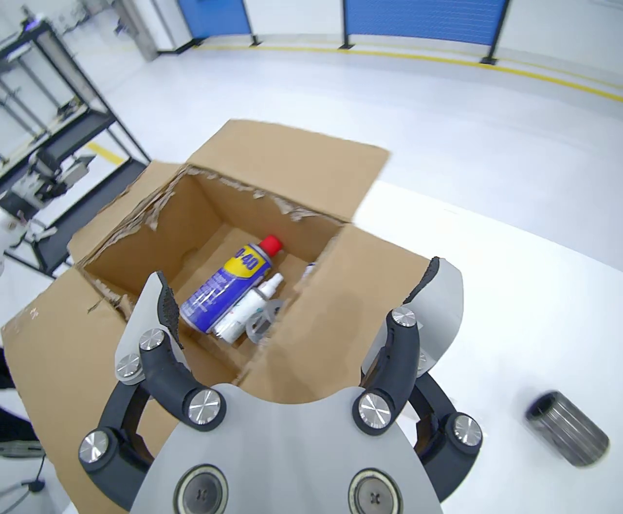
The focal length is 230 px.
(1) What is the depth value of the white table at (510, 273)? No need to be exact. Spell it out.
Solution: fourteen inches
(2) What's the camera's distance to the white bottle at (248, 306)? No need to be exact. Spell it out.
Solution: fifteen inches
(3) Judging from the image, how far is the white bottle at (248, 306) from the white table at (510, 273)? No need to be exact. Spell it out.
Solution: seventeen inches
(4) I want to know how far point (375, 140) is from the camera. No need to be exact. Spell it out.
Solution: sixty-three inches
(5) How far from the camera would you say point (203, 233) is? No need to be exact. Spell it out.
Solution: nineteen inches
(6) Depth reading at point (494, 169)? No need to be exact. Spell it out.
Solution: fifty inches
(7) Where along the depth axis is point (451, 45), counting from the camera? No need to be exact. Spell it out.
Solution: seventy-six inches
(8) what depth is point (434, 110) at
No need to be exact. Spell it out.
Solution: sixty-four inches
